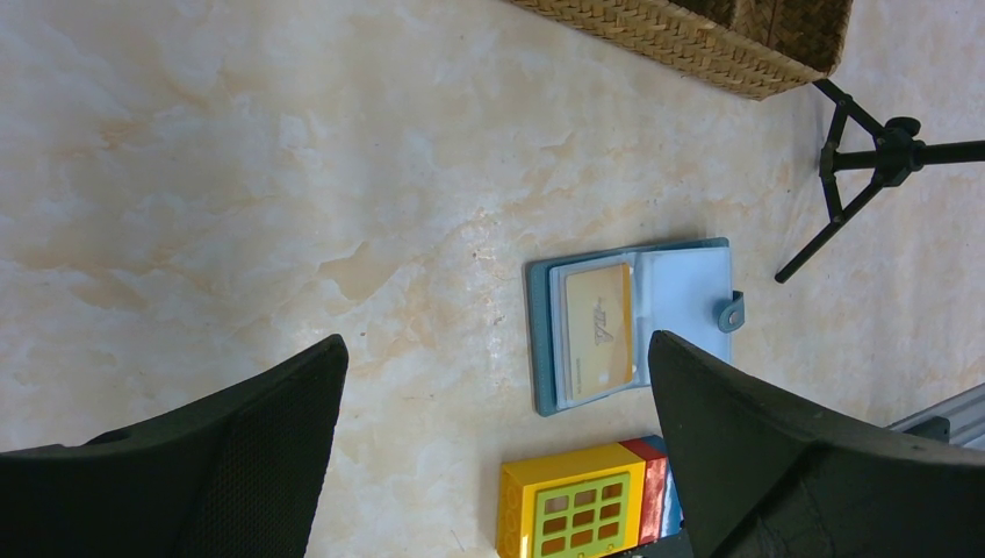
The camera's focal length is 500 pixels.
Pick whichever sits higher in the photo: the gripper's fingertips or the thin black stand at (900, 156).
the thin black stand at (900, 156)
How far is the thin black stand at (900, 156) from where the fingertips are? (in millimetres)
381 millimetres
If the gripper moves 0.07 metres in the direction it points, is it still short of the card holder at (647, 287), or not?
yes
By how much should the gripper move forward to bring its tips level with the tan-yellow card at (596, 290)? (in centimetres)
12.8 centimetres
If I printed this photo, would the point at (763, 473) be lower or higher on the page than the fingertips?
lower
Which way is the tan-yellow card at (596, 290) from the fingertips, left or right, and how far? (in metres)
right: 0.063 metres
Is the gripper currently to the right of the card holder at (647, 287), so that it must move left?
no
